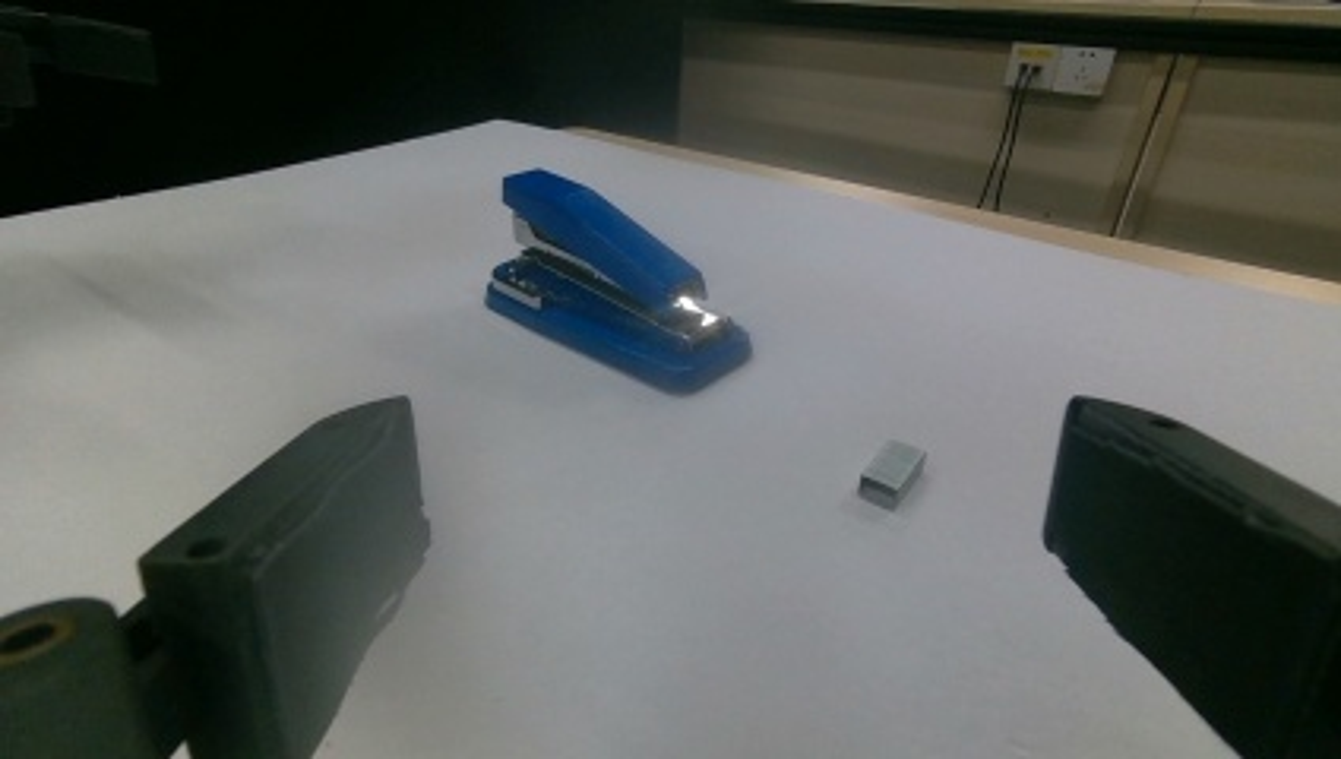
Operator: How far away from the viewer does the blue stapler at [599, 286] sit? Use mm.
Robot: 301 mm
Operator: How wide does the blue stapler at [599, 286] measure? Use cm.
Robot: 5.6 cm
